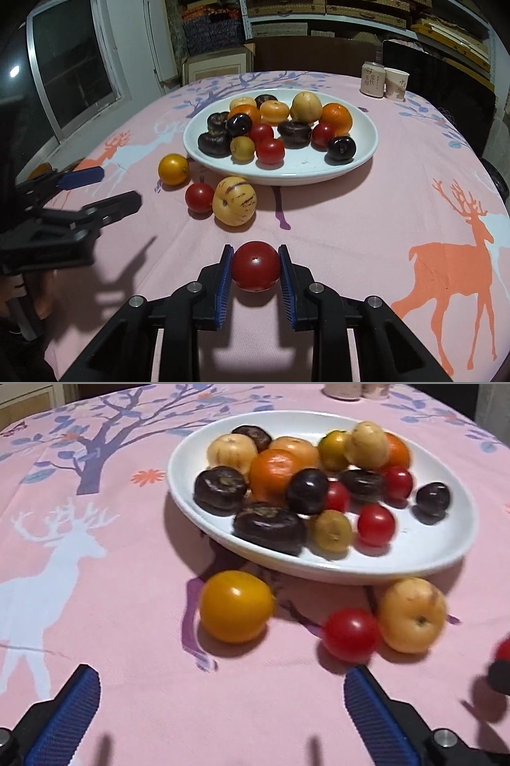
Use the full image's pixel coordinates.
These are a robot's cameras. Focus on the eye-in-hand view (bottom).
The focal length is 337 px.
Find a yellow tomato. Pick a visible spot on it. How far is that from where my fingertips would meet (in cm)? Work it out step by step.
Where the fingertips would meet: pixel (220, 667), depth: about 13.1 cm
Yellow tomato: pixel (235, 614), depth: about 16.1 cm
Ahead = object depth - fingertip depth = 16.1 - 13.1 = 3.0 cm
Right of the fingertips: about 0.7 cm
Down from the fingertips: about -1.8 cm
Distance = sqrt(ahead^2 + right^2 + down^2) = sqrt(3.0^2 + 0.7^2 + (-1.8)^2) = 3.6 cm
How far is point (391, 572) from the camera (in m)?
0.159
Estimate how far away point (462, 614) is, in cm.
18.0
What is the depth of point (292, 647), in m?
0.177
